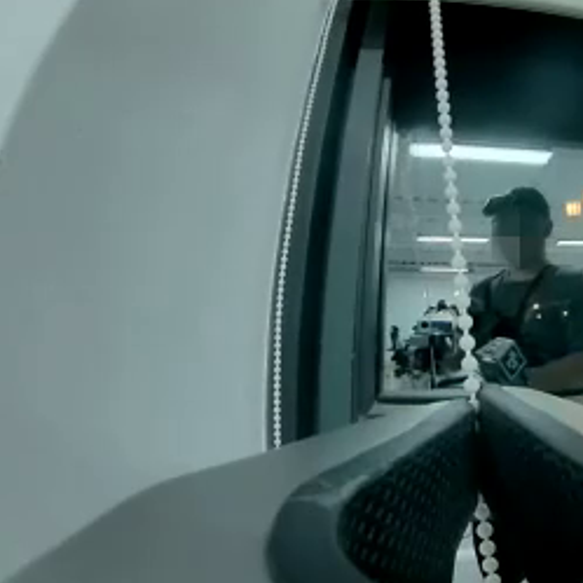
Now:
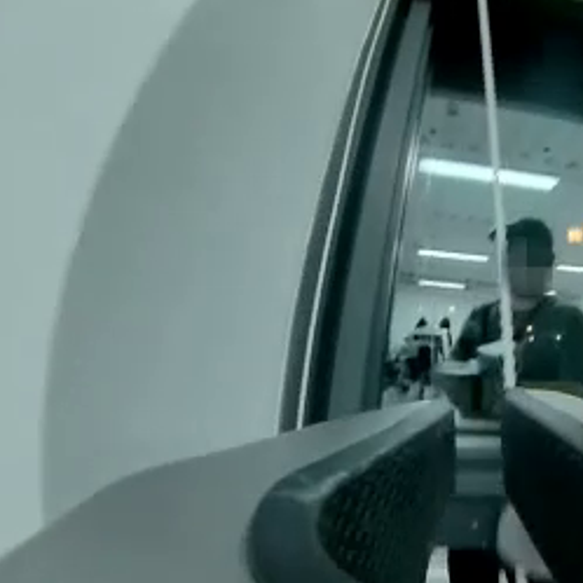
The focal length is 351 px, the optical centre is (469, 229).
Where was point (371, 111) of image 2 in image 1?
[338, 89]
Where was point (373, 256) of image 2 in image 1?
[352, 240]
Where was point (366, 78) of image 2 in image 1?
[329, 55]
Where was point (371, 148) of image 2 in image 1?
[341, 128]
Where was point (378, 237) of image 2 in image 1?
[355, 220]
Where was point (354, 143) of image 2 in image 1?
[321, 123]
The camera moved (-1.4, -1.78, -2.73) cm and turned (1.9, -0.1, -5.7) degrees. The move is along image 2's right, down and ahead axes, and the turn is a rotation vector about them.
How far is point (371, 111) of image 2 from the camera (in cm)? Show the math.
Match in image 1: (338, 89)
Lens distortion: too large to triangulate
Depth by eye ~ 40.4 cm
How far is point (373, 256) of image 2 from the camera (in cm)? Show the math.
Match in image 1: (352, 240)
Lens distortion: small
Without the rotation = (352, 240) rotated by (-1.9, 0.1, 5.7) degrees = (351, 240)
Disparity in x = 351 - 373 = -22 px
Pixels from centre = 351 - 469 = -118 px
Depth = (focal length * move right - pixels from centre * move ahead) / disparity = (351 * (-1.4) - (-118) * (-2.73)) / (-22) = (-491.4 - 322.14) / (-22) = -813.54 / (-22) = 37.0 cm
